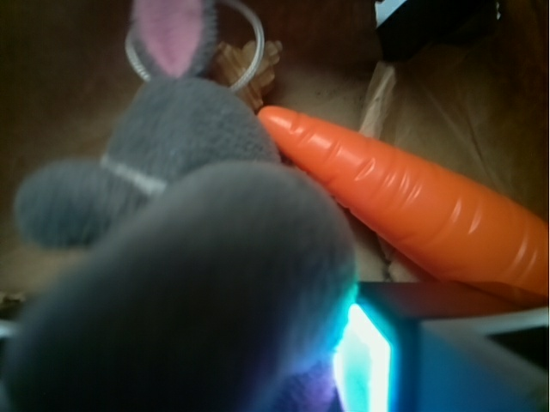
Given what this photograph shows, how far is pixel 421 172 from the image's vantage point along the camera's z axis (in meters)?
0.063

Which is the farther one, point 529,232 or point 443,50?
point 443,50

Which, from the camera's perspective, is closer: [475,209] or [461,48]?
[475,209]

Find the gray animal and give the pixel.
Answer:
(189, 249)

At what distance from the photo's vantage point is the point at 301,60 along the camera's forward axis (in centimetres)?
9.9

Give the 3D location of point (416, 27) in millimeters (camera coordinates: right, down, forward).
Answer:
(56, -66, 96)

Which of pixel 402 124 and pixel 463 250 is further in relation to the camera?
pixel 402 124

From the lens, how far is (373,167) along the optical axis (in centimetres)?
6.3

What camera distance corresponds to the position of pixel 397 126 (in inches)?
3.77

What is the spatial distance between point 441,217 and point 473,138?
2.26 inches

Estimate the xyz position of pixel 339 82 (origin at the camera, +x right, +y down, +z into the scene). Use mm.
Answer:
(27, -45, 99)

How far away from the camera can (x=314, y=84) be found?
9.8 centimetres

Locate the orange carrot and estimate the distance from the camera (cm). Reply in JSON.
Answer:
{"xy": [413, 207], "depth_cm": 6.1}

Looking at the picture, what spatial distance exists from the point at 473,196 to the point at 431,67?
0.066 meters

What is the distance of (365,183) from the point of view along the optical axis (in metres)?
0.063

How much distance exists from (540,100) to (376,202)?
77 mm

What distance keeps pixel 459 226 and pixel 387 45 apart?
0.080m

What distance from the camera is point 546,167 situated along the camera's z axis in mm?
85

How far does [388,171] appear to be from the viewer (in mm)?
63
